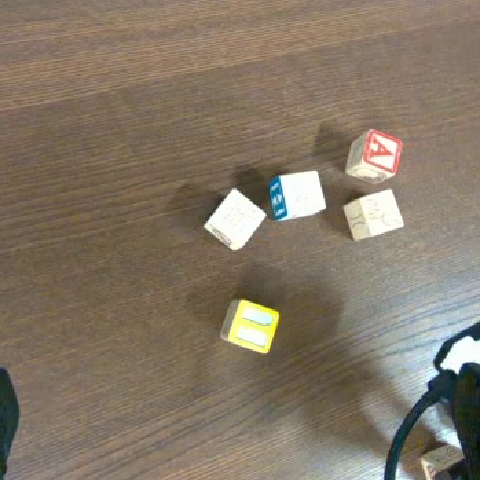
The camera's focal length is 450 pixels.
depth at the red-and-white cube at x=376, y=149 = 14 inches
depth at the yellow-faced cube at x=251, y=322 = 12 inches
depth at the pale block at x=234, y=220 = 12 inches
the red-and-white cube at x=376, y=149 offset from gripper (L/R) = Right 4 inches
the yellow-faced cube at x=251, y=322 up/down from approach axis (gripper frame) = Down 5 inches
